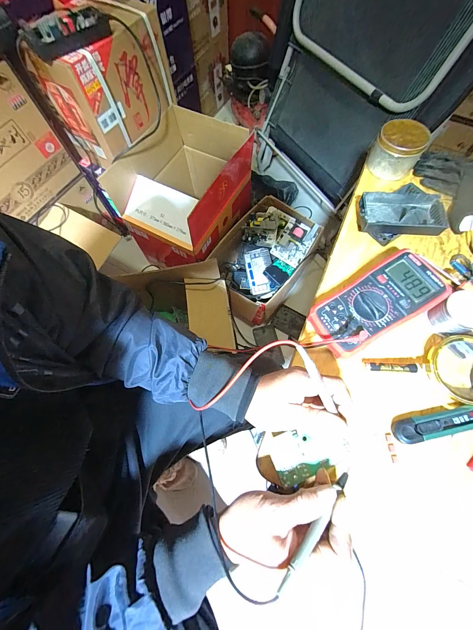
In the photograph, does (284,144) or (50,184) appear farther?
(284,144)

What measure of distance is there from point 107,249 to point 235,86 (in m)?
0.937

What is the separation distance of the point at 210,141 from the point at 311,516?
99.1 centimetres

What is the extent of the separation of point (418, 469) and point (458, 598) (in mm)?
946

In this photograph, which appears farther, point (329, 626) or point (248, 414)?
point (329, 626)

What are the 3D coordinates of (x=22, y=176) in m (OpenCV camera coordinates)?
(-0.590, -0.383, 0.698)

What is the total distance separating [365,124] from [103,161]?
763 millimetres

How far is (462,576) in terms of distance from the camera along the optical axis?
0.298 m

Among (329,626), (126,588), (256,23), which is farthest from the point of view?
(256,23)

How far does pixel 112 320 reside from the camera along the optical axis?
1.043ft

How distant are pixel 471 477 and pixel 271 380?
0.278 meters

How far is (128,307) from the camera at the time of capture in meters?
0.335

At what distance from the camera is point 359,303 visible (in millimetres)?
365

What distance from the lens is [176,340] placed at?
12.97 inches

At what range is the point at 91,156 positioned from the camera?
79.9cm

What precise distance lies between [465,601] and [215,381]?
46.21 inches

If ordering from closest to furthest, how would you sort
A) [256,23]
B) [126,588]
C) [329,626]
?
[126,588]
[329,626]
[256,23]

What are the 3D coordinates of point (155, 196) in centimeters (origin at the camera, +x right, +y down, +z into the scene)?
(-24.8, -36.4, 78.1)

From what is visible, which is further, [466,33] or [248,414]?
[466,33]

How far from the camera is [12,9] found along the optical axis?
56.2cm

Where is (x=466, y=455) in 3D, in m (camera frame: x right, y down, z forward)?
(0.290, 0.176, 0.331)

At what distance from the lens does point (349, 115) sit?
2.367 ft

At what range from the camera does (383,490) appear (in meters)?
0.312
